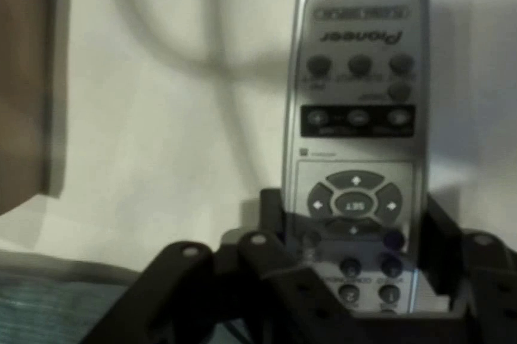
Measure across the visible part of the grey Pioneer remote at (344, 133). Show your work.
Real span ≈ 4.3 cm
Edge pixels: (285, 132), (426, 135)
Span in the image = √((426 − 285)² + (135 − 132)²) = 141 px
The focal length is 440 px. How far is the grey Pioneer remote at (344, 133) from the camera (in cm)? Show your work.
Distance = focal length × real span ÷ span in the image = 440 × 4.3 ÷ 141 = 13.4 cm
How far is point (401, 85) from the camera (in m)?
0.131
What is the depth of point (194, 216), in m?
0.168
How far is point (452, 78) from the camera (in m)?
0.144
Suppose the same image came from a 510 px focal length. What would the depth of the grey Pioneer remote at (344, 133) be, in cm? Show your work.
Distance = focal length × real span ÷ span in the image = 510 × 4.3 ÷ 141 = 15.6 cm
